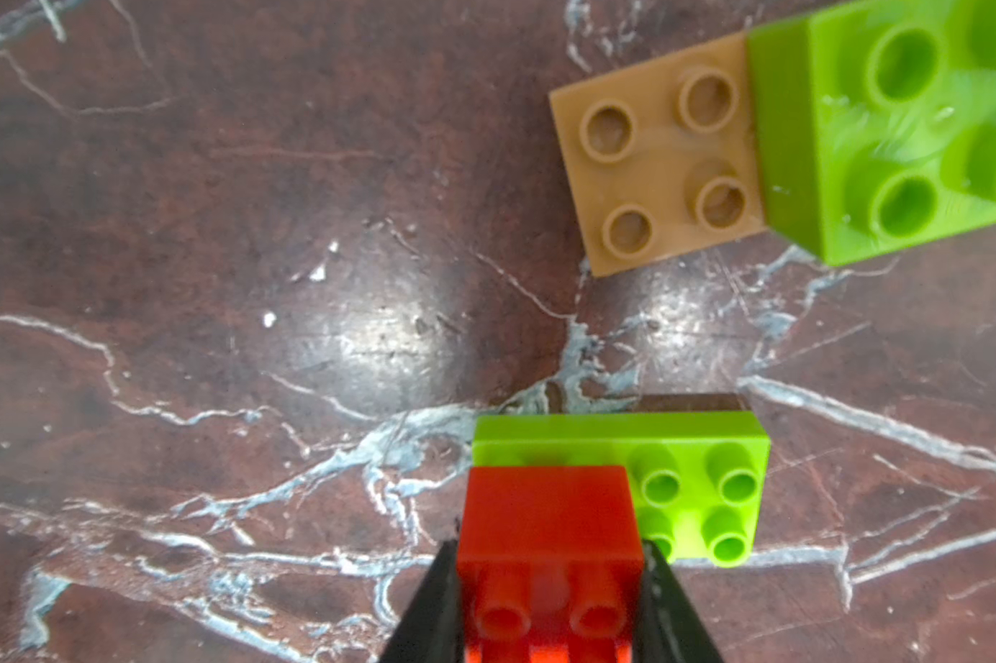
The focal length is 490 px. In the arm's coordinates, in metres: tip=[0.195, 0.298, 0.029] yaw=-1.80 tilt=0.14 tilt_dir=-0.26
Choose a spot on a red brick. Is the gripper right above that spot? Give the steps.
Red brick: at (549, 510)
Spot straight below the gripper: (548, 563)
Error right in the image: about 0.001 m
Error up in the image: about 0.015 m
Image right, in the arm's axes = (cos(yaw), sin(yaw)) = (cos(-1.80), sin(-1.80)) = (-0.227, -0.974)
Image up, in the arm's axes = (-sin(yaw), cos(yaw)) = (0.974, -0.227)
Move = error right * image right + error up * image up = 0.001 * (-0.227, -0.974) + 0.015 * (0.974, -0.227) = (0.014, -0.004) m
New position = tip + move = (0.195, 0.298) + (0.014, -0.004) = (0.209, 0.294) m
Distance to move = sqrt(0.014^2 + (-0.004)^2) = 0.015 m
Lined up (within 0.02 m)? 0.015 < 0.02, so yes
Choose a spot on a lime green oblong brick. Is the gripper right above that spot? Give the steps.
Lime green oblong brick: at (703, 490)
Spot straight below the gripper: (548, 563)
Error right in the image: about 0.034 m
Error up in the image: about 0.005 m
Image right, in the arm's axes = (cos(yaw), sin(yaw)) = (cos(-1.80), sin(-1.80)) = (-0.227, -0.974)
Image up, in the arm's axes = (-sin(yaw), cos(yaw)) = (0.974, -0.227)
Move = error right * image right + error up * image up = 0.034 * (-0.227, -0.974) + 0.005 * (0.974, -0.227) = (-0.003, -0.034) m
New position = tip + move = (0.195, 0.298) + (-0.003, -0.034) = (0.192, 0.264) m
Distance to move = sqrt((-0.003)^2 + (-0.034)^2) = 0.034 m
Lined up (within 0.02 m)? 0.034 >= 0.02, so no
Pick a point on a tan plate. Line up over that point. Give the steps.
Tan plate: at (659, 162)
Spot straight below the gripper: (548, 563)
Error right in the image: about 0.018 m
Error up in the image: about 0.071 m
Image right, in the arm's axes = (cos(yaw), sin(yaw)) = (cos(-1.80), sin(-1.80)) = (-0.227, -0.974)
Image up, in the arm's axes = (-sin(yaw), cos(yaw)) = (0.974, -0.227)
Move = error right * image right + error up * image up = 0.018 * (-0.227, -0.974) + 0.071 * (0.974, -0.227) = (0.065, -0.034) m
New position = tip + move = (0.195, 0.298) + (0.065, -0.034) = (0.260, 0.264) m
Distance to move = sqrt(0.065^2 + (-0.034)^2) = 0.073 m
Lined up to begin with (within 0.02 m)? 0.073 >= 0.02, so no
